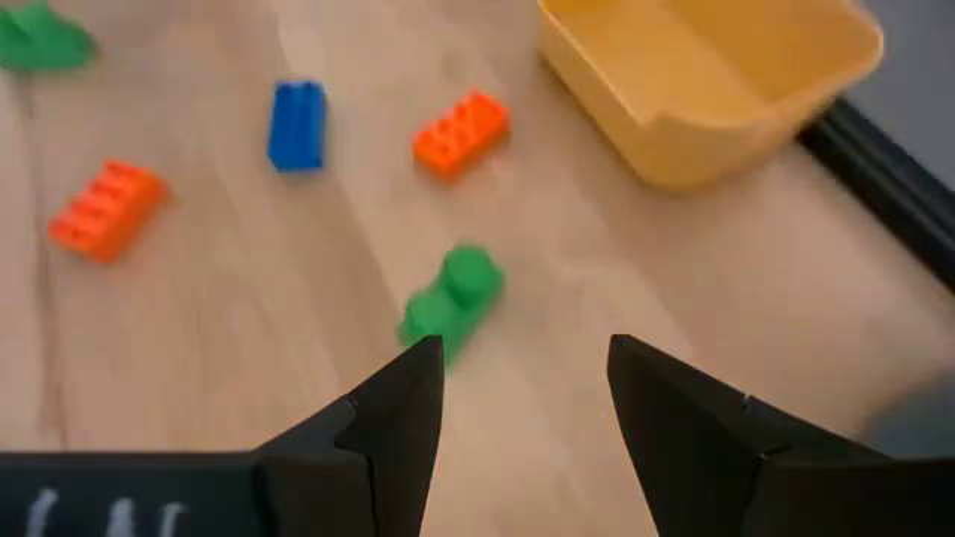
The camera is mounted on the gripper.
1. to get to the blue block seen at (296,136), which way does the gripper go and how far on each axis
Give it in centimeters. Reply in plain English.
The gripper-frame move from the fingertips to the blue block seen at (296,136) is 13.2 cm to the left, 2.7 cm up and 23.1 cm forward.
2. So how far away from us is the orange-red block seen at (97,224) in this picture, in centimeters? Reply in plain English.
The orange-red block seen at (97,224) has a depth from the camera of 28.5 cm.
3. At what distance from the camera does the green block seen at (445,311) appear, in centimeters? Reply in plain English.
Relative to the camera, the green block seen at (445,311) sits at a depth of 24.8 cm.
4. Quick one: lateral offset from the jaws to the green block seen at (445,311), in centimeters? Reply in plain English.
Lining my fingers up with the green block seen at (445,311) takes a sideways move of 2.9 cm to the left.
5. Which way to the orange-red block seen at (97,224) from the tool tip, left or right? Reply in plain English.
The orange-red block seen at (97,224) is positioned to the gripper's left.
